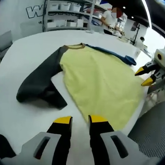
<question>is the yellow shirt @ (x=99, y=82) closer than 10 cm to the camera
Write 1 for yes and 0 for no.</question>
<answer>0</answer>
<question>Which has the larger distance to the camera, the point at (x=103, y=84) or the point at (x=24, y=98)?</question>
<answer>point at (x=103, y=84)</answer>
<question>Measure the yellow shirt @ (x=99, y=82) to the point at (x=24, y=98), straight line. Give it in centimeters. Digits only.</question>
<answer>21</answer>
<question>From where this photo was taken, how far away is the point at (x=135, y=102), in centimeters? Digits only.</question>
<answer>19</answer>
